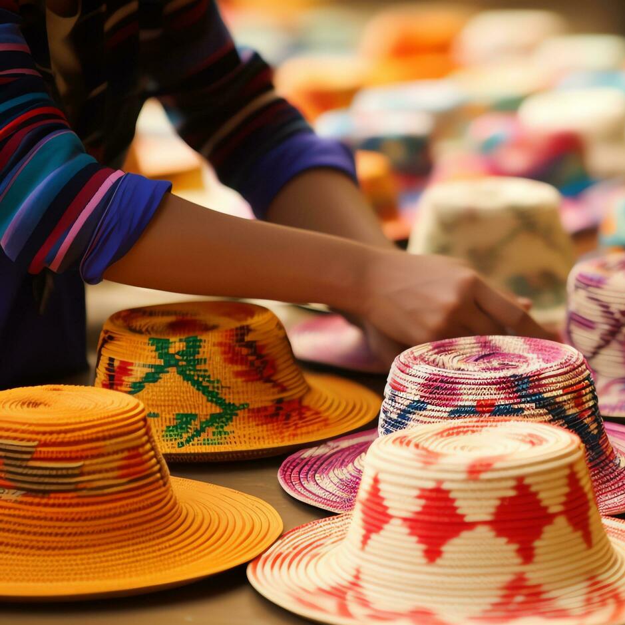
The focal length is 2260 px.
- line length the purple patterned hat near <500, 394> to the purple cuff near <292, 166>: 56.8 cm
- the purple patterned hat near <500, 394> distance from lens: 177.2 cm
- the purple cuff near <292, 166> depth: 224.9 cm
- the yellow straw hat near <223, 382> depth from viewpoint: 194.1 cm
